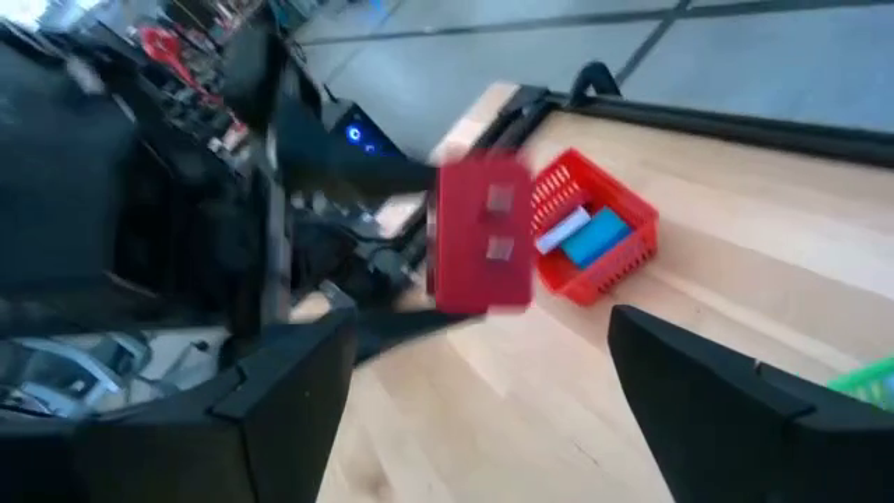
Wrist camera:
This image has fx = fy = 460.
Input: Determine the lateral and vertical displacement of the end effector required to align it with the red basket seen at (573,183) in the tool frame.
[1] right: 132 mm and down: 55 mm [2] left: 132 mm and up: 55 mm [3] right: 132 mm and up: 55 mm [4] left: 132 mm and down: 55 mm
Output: [1] right: 132 mm and down: 55 mm
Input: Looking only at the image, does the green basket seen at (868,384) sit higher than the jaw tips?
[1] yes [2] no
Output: [2] no
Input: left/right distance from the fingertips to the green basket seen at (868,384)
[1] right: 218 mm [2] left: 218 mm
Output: [1] right: 218 mm
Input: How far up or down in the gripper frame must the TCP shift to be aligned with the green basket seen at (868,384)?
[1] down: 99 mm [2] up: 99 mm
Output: [1] down: 99 mm
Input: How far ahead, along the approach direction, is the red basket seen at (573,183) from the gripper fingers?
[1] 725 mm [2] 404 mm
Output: [2] 404 mm
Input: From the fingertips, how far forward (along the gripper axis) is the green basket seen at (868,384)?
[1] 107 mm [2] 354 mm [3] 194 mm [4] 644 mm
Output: [1] 107 mm
